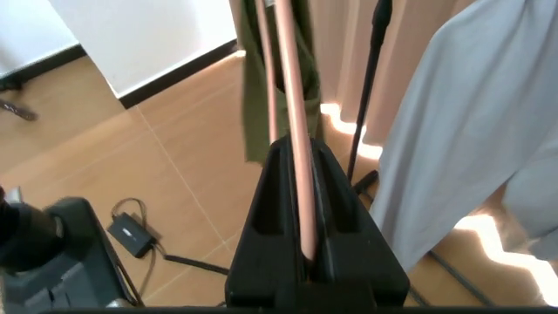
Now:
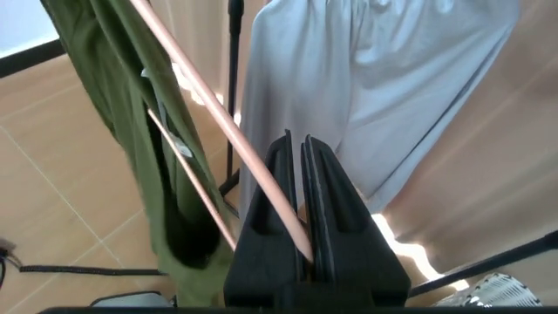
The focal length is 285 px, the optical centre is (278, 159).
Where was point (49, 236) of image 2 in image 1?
[185, 232]
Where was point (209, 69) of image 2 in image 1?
[330, 76]
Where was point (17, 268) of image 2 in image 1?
[162, 255]
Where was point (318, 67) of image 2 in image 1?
[516, 86]
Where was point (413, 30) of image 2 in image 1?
out of view
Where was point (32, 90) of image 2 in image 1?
[176, 103]
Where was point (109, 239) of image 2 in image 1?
[231, 241]
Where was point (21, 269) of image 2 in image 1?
[165, 257]
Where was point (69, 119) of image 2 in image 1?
[202, 128]
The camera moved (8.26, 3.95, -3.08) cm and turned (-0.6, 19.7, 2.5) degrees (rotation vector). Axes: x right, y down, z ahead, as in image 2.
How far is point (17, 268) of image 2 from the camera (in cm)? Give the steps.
Match in image 1: (162, 255)
Lens distortion: small
With the camera's turn undone = (162, 255) rotated by (0.6, -19.7, -2.5) degrees = (30, 283)
Shift in y = 283 - 268 = 15 px
Pixels from centre = 283 - 159 = 124 px
Depth = (focal length · move down - pixels from centre · move ahead) / shift = (285 · 3.95 - 124 · (-3.08)) / 15 = (1125.75 - (-381.92)) / 15 = 1507.67 / 15 = 100.5 cm
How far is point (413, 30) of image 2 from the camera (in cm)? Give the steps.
Match in image 1: out of view, so can't triangulate
Estimated depth ≈ 38.6 cm
